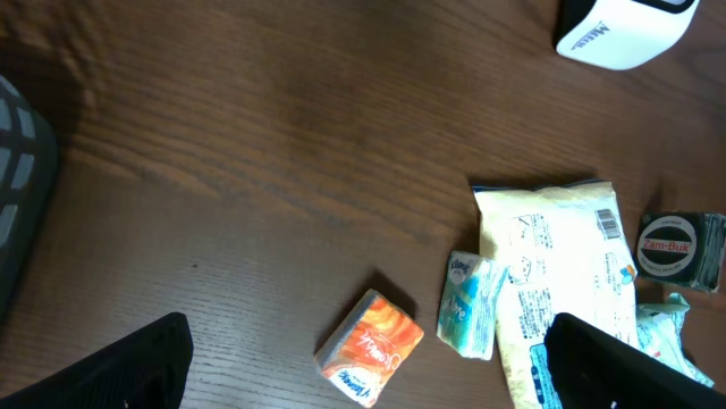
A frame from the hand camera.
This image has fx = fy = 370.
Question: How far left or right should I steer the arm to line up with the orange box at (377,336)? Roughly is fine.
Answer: Right by 9 millimetres.

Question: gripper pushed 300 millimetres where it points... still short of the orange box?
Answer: No.

